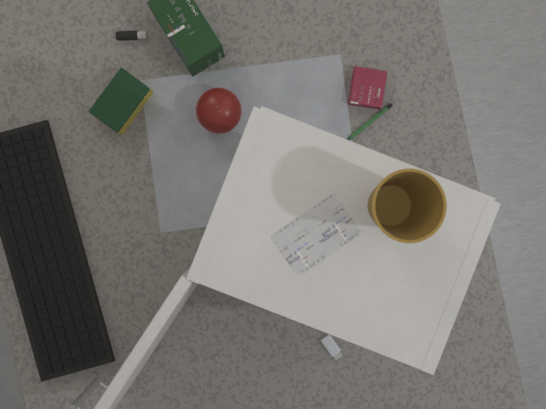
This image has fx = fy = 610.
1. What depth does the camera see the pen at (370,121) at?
Close to 107.2cm.
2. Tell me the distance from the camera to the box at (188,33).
99.4cm.
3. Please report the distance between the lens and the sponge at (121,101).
I'd say 103.2cm.
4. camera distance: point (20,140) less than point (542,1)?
yes
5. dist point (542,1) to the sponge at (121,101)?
I get 133.7cm.
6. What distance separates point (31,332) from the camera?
Somewhere near 105.8cm.
